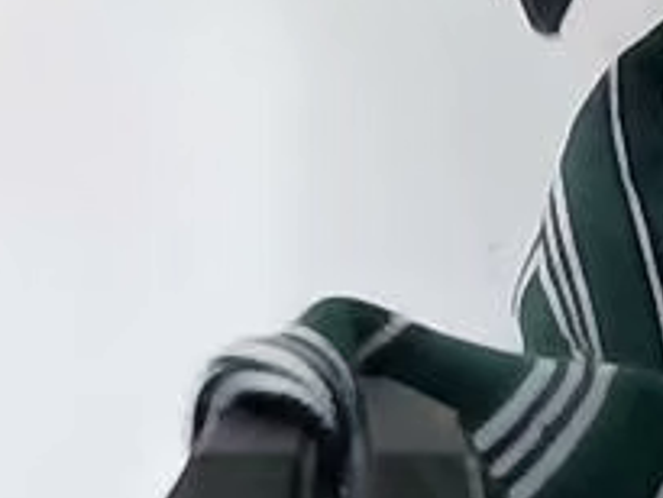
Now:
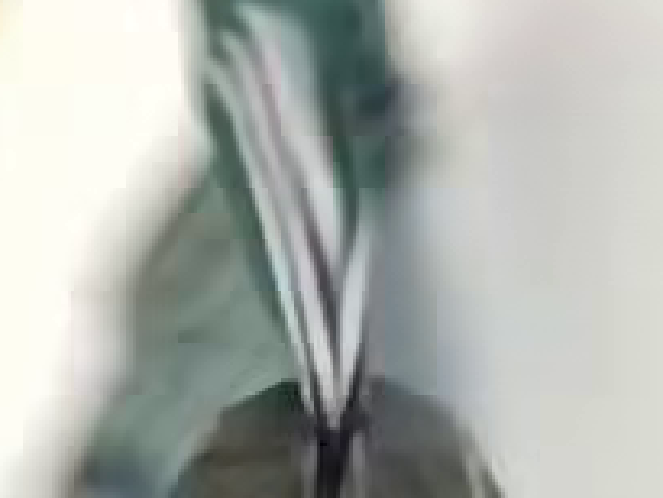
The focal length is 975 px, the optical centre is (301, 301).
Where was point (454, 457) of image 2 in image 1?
on the gripper
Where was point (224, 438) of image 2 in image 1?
on the gripper
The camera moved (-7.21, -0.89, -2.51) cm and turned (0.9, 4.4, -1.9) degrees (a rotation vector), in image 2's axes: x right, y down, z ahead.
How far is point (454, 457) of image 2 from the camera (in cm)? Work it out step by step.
Match in image 1: it moves with the camera, so can't triangulate
Depth by eye ~ 7.7 cm
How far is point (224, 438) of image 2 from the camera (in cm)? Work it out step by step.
Match in image 1: it moves with the camera, so can't triangulate
Depth by eye ~ 8.1 cm
